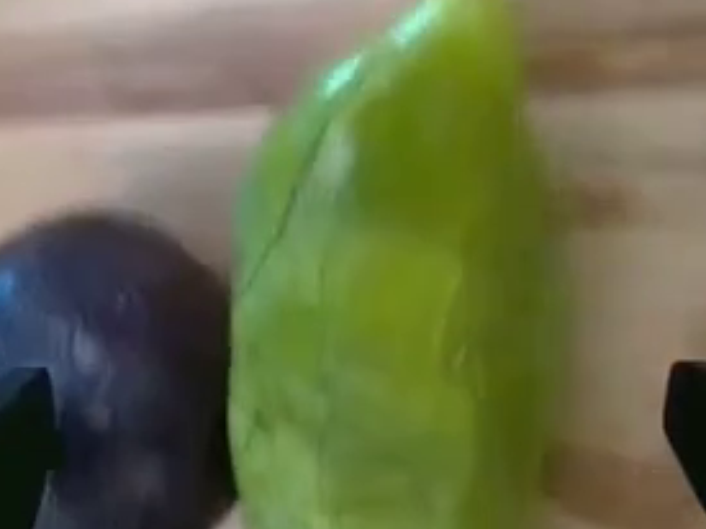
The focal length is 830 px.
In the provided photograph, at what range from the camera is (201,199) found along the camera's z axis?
0.148m

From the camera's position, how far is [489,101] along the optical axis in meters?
0.090

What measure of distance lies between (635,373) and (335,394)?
0.049 meters

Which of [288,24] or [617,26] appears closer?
[617,26]

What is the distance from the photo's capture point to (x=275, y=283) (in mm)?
100

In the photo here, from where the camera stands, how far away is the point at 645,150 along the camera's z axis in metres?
0.107

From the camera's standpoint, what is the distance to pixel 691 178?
10.7cm

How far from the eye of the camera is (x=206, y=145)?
0.141 m

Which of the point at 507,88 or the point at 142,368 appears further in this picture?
the point at 142,368

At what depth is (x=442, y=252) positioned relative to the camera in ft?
0.298

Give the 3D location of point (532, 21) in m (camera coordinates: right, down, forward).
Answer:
(0.022, -0.030, 0.106)

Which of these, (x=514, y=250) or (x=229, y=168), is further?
(x=229, y=168)

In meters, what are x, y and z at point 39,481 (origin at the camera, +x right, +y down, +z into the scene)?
(-0.038, 0.026, 0.099)

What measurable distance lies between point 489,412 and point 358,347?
17 mm

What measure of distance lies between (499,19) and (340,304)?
1.39 inches

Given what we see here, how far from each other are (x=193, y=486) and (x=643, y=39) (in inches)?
3.50

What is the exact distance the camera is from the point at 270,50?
0.126m

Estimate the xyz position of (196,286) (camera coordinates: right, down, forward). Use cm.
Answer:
(-2.6, 0.4, 13.4)

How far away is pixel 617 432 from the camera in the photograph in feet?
0.428

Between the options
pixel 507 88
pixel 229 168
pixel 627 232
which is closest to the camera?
pixel 507 88

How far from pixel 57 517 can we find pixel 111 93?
0.239 feet

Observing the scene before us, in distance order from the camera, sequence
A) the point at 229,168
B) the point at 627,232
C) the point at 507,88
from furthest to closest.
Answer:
1. the point at 229,168
2. the point at 627,232
3. the point at 507,88

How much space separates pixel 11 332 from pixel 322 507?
0.177 feet
